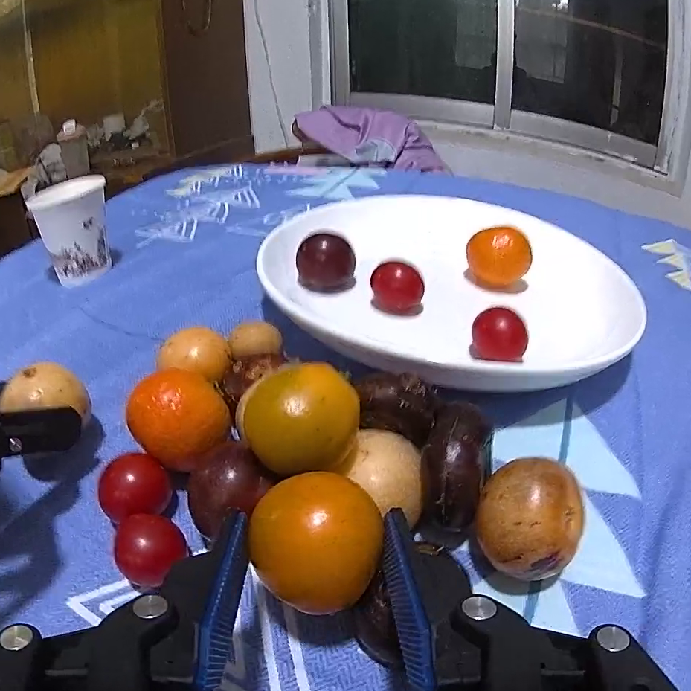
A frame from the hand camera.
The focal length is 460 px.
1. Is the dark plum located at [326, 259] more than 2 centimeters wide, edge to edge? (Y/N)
Y
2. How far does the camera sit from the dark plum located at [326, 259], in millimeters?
274
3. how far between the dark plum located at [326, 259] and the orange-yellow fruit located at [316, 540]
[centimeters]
20.5
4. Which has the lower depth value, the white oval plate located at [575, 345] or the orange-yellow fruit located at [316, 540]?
orange-yellow fruit
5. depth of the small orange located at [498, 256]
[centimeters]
27.6
